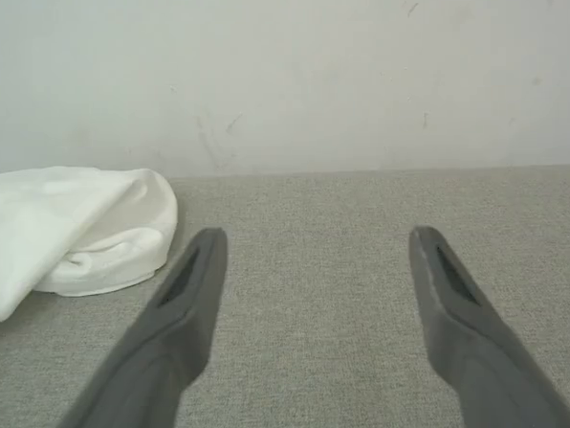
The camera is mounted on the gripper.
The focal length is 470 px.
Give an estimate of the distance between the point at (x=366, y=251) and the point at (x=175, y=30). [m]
0.32 m
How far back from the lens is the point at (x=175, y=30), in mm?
494 mm
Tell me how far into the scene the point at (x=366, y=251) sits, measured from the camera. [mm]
327 mm
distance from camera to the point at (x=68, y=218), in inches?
12 in
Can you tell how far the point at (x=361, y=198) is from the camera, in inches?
15 in
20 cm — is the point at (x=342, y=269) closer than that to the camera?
No
